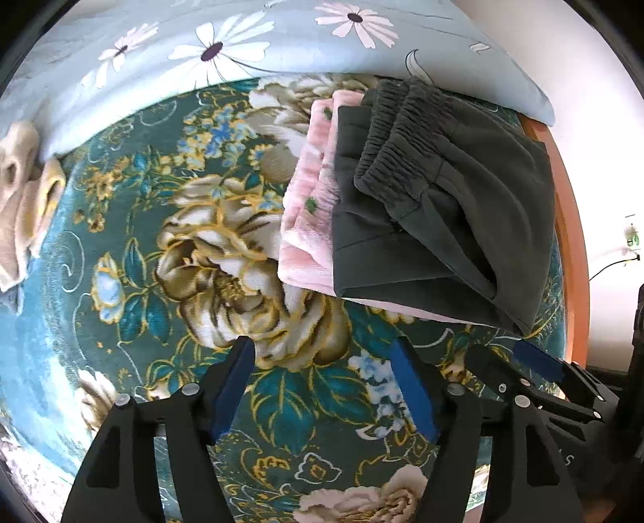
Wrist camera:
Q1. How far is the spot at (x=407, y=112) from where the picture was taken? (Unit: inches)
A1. 5.5 in

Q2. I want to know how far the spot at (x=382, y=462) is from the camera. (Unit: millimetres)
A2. 228 mm

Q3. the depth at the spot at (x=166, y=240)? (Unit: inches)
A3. 9.4 in

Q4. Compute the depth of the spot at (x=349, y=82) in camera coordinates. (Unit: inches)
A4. 11.1 in

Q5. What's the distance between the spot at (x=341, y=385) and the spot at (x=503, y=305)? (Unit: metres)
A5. 0.177 m

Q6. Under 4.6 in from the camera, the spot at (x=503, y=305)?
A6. nope

